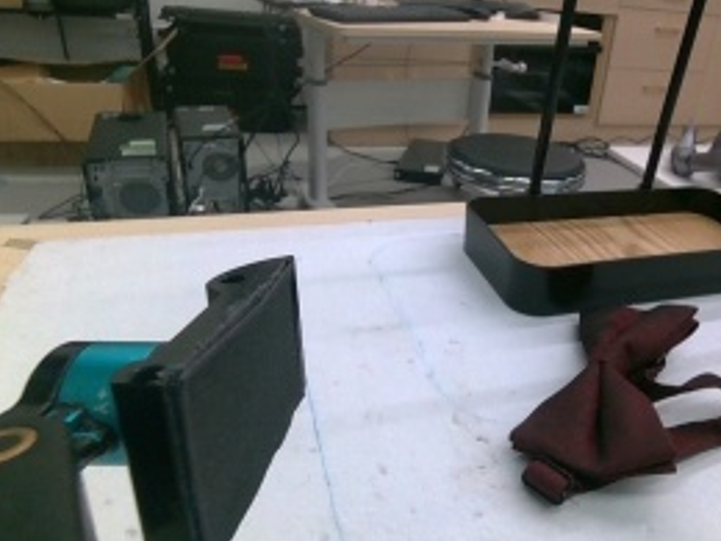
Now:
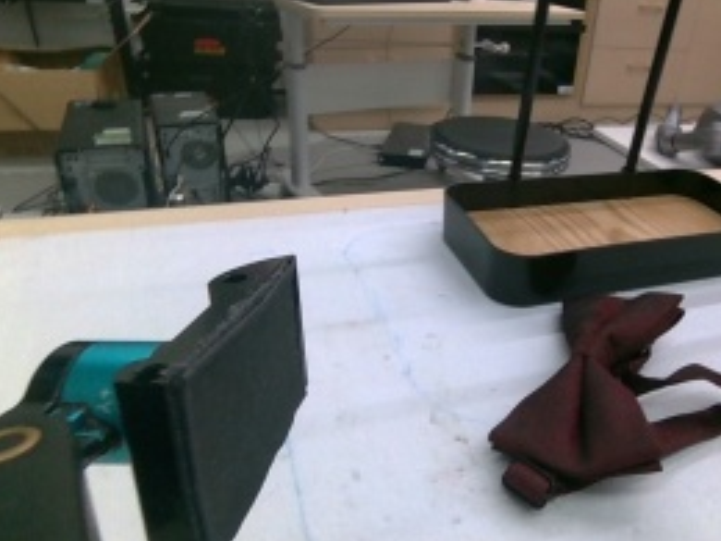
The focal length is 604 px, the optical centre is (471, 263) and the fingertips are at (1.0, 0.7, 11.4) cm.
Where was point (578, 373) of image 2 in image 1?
[595, 378]
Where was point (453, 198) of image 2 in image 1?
[475, 211]
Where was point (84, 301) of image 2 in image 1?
[124, 301]
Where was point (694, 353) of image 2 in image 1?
[708, 363]
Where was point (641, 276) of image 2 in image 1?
[657, 289]
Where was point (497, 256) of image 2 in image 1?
[517, 267]
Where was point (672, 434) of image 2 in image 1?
[686, 439]
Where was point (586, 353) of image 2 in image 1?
[603, 359]
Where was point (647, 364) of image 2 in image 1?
[662, 373]
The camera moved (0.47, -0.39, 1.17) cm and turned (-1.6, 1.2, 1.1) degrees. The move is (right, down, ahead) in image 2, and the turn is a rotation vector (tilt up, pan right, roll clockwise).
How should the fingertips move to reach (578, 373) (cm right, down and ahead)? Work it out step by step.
In image 1: (595, 378)
Lens distortion: small
With the camera's turn undone = (595, 378) rotated by (1.6, -1.2, -1.1) degrees = (583, 358)
Shift in y = 358 - 373 = -15 px
Pixels from centre = 358 - 263 = 95 px
Depth = (focal length * move down - pixels from centre * move ahead) / shift = (604 * (-0.39) - 95 * 1.17) / (-15) = (-235.56 - 111.15) / (-15) = -346.71 / (-15) = 23.1 cm
Right of the camera = (x - centre x) * depth / focal length = (578 - 471) * 23.1 / 604 = 4.1 cm
Down from the camera = (y - centre y) * depth / focal length = (373 - 263) * 23.1 / 604 = 4.2 cm
From the fingertips = (right, down, depth) - fingertips = (4.1, 4.2, 23.1) - (1.0, 0.7, 11.4) = (3.1, 3.5, 11.7) cm
Between the fingers? no
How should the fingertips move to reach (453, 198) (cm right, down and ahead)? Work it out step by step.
In image 1: (475, 211)
Lens distortion: small
With the camera's turn undone = (475, 211) rotated by (1.6, -1.2, -1.1) degrees = (461, 194)
Shift in x = 461 - 453 = 8 px, too small to triangulate
Depth by eye ~ 37.1 cm
Right of the camera = (x - centre x) * depth / focal length = (453 - 471) * 37.1 / 604 = -1.1 cm
Down from the camera = (y - centre y) * depth / focal length = (198 - 263) * 37.1 / 604 = -4.0 cm
From the fingertips = (right, down, depth) - fingertips = (-1.1, -4.0, 37.1) - (1.0, 0.7, 11.4) = (-2.1, -4.7, 25.7) cm
Between the fingers? no
